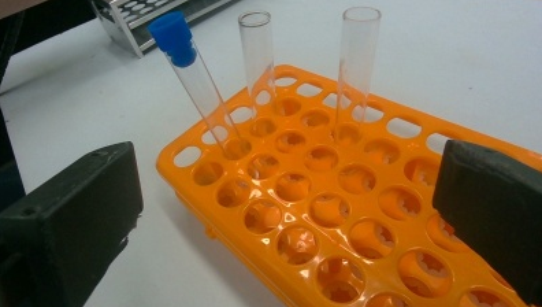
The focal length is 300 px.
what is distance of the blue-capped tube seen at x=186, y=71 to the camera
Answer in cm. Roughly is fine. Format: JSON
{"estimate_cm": 14}

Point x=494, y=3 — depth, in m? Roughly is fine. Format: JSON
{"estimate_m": 0.32}

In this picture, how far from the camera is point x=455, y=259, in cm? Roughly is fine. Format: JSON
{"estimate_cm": 12}

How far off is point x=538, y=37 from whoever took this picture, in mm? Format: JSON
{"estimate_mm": 271}

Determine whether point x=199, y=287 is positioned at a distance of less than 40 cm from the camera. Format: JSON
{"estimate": true}

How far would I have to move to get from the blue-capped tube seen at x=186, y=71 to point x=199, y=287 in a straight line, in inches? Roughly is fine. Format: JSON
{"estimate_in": 5}

